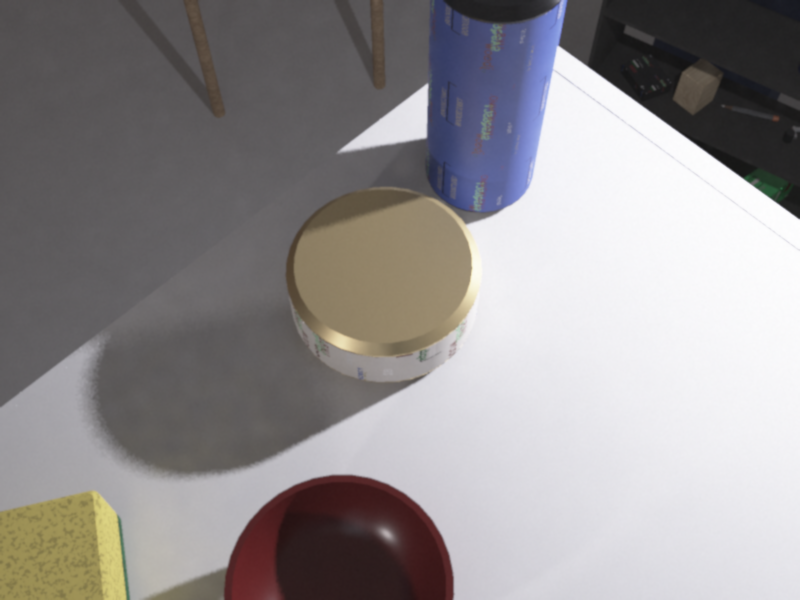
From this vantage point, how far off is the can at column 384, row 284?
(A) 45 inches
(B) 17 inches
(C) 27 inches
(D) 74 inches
B
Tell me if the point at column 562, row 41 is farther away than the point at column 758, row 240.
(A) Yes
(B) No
A
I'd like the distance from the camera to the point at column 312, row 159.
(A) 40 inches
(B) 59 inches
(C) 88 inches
C
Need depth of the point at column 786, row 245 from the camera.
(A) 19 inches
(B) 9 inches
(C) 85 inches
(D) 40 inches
A
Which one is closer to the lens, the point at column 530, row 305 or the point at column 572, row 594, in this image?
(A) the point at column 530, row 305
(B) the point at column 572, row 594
B
